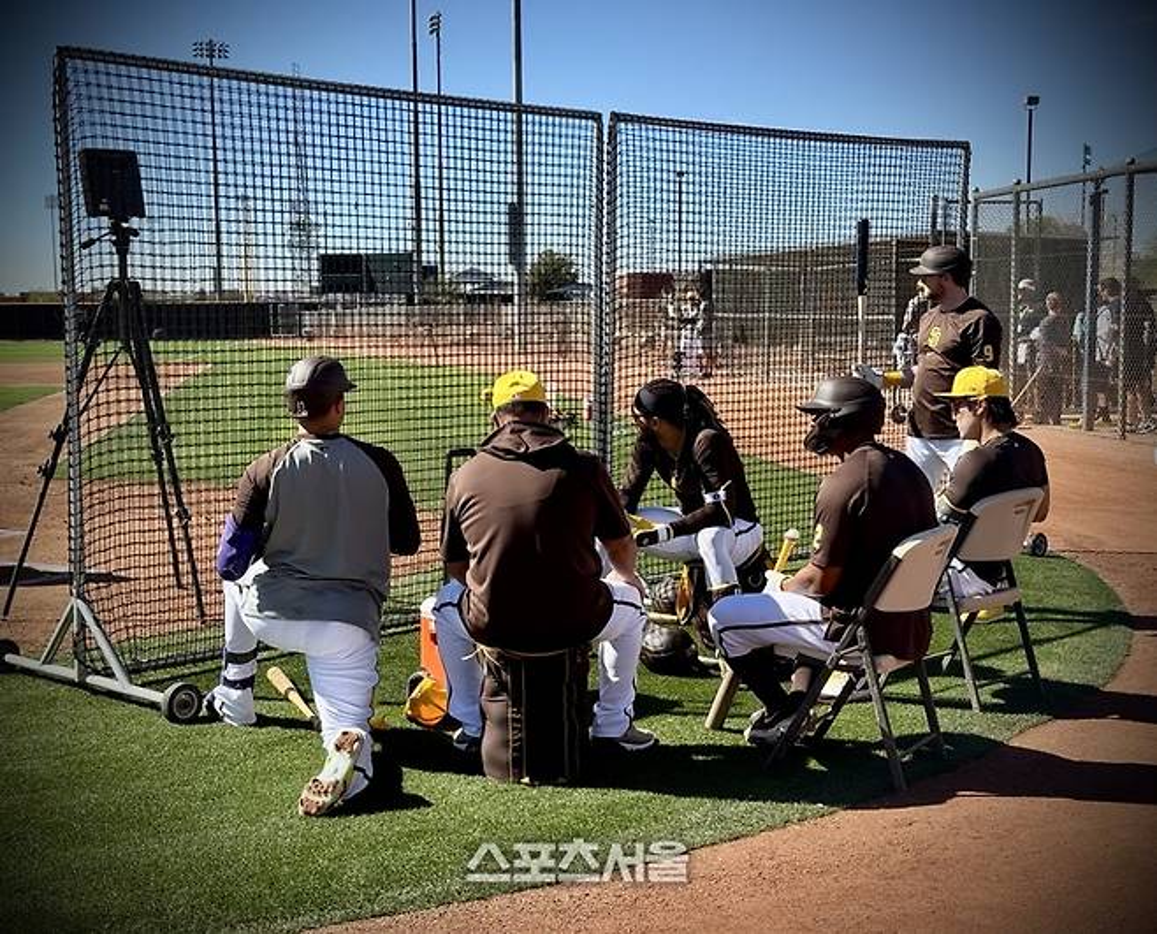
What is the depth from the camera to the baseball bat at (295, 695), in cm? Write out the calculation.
Edge pixels: (268, 668), (318, 722)
True span parallel to the image plane ~ 37.1 cm
Span in the image = sqrt((318 - 268)**2 + (722 - 668)**2) = 74 px
Focal length ~ 1230 px
Distance from the camera = focal length * true span / span in the image = 1230 * 37.1 / 74 = 616.7 cm
